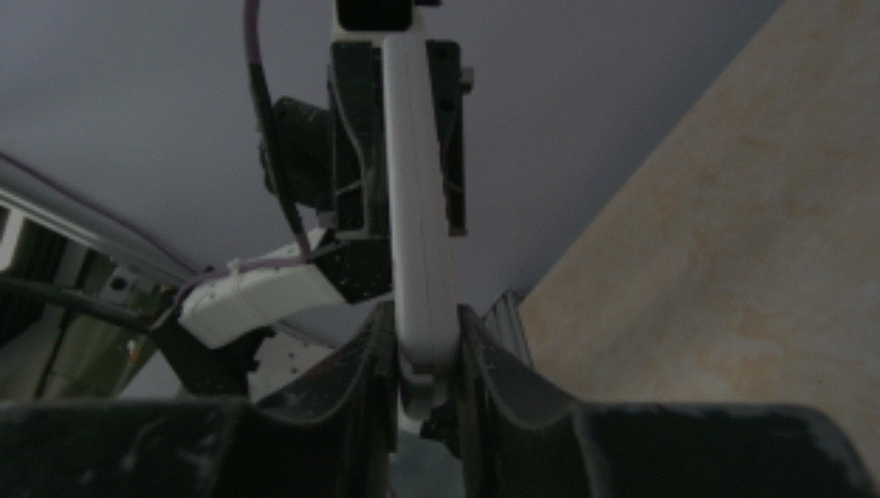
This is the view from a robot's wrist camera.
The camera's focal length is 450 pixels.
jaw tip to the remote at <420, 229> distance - 1.4 inches
